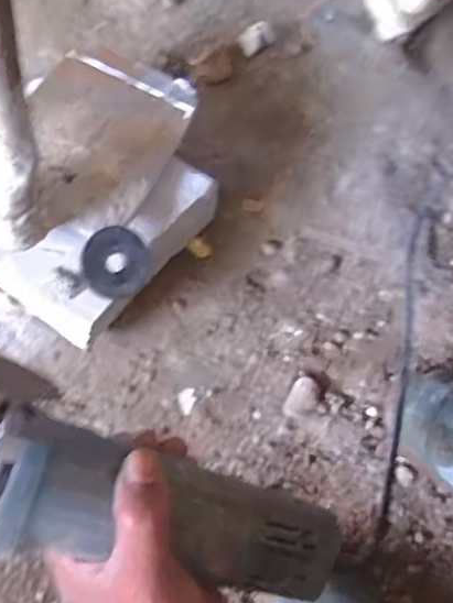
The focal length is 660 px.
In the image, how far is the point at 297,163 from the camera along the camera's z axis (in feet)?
2.352

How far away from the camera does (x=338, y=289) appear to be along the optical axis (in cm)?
69.6

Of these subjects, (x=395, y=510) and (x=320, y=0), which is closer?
(x=395, y=510)

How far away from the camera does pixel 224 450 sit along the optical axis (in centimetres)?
64.8

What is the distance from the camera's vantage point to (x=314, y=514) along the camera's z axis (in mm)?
392

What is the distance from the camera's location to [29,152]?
0.491m

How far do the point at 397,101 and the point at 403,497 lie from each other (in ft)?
1.303

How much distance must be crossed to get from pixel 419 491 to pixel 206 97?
43.9 centimetres

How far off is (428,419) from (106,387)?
0.957ft

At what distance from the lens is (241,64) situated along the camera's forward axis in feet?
2.375

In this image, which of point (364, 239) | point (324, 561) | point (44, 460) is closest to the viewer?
point (44, 460)

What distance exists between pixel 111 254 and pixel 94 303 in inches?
1.82

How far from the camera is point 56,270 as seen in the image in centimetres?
59.7

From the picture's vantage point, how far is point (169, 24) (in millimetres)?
742

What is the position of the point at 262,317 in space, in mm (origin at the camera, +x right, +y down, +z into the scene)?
(32, 15, 683)

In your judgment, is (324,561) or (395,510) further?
(395,510)

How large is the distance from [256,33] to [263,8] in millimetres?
57

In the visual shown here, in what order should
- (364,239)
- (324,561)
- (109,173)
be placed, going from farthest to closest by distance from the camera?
(364,239) > (109,173) > (324,561)

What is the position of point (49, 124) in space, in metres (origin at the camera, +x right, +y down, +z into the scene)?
(-0.177, -0.176, 0.630)

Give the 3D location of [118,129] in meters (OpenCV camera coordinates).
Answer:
(-0.106, -0.168, 0.629)

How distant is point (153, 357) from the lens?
0.665 metres

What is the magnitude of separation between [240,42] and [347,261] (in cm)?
26.8

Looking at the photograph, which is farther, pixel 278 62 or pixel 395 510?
pixel 278 62
